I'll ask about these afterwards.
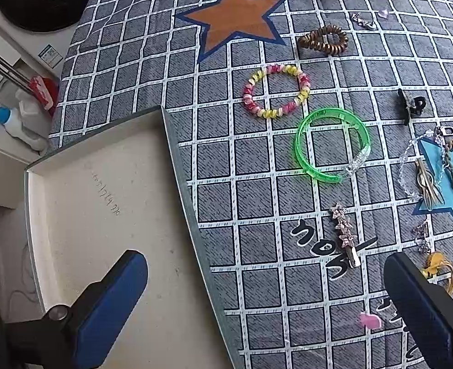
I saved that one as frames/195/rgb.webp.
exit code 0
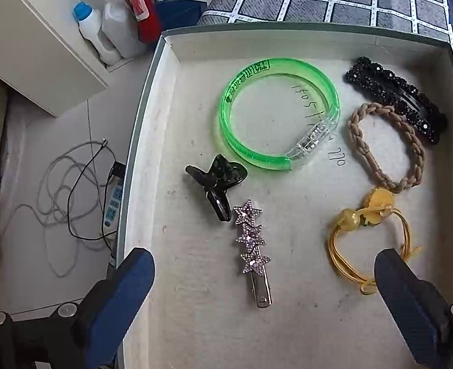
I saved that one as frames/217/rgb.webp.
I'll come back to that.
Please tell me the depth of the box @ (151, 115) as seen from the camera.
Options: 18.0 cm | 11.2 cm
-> 18.0 cm
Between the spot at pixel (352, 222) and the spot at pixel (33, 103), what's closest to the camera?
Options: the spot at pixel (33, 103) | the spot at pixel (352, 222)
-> the spot at pixel (352, 222)
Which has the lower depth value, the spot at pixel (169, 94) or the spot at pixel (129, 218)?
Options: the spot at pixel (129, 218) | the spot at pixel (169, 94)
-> the spot at pixel (129, 218)
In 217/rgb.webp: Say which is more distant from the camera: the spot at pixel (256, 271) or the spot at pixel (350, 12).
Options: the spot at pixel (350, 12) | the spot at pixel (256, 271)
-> the spot at pixel (350, 12)
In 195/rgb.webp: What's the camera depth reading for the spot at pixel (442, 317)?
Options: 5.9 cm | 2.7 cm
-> 5.9 cm
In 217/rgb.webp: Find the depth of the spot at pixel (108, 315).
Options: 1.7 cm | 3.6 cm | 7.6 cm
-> 7.6 cm
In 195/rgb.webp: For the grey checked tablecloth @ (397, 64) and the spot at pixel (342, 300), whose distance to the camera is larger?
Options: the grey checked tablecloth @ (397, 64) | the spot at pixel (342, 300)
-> the grey checked tablecloth @ (397, 64)
